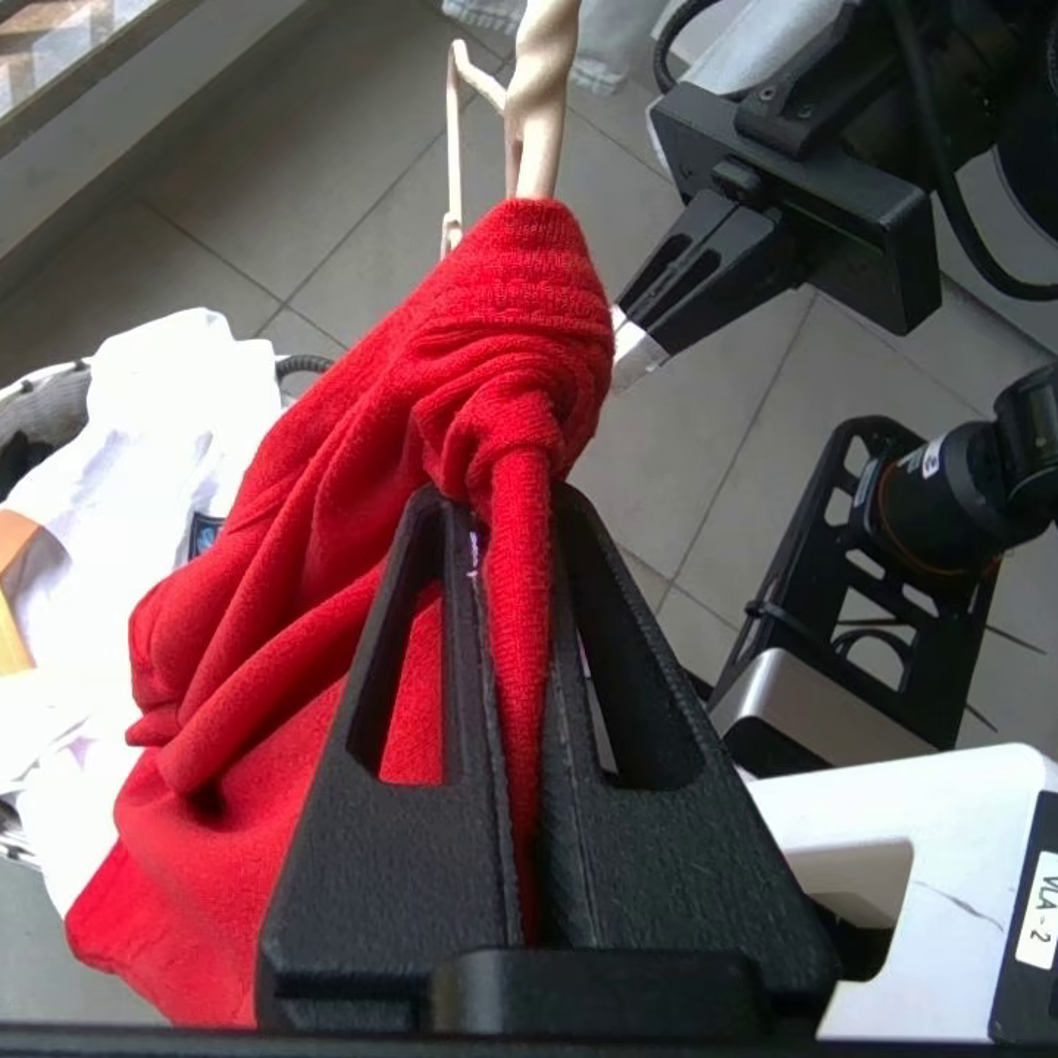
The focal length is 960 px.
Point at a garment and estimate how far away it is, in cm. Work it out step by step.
Pixel: (21, 732)
Edges: (3, 796), (191, 310)
Size in the image = √((191 - 3)² + (796 - 310)²) = 521 px
Physical size ≈ 38.2 cm
Distance from the camera = focal length · physical size / size in the image = 960 · 38.2 / 521 = 70.4 cm
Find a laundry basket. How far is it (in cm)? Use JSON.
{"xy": [34, 409], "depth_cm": 73.1}
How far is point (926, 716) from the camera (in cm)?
62.9
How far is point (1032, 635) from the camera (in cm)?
140.5
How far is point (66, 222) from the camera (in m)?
1.116
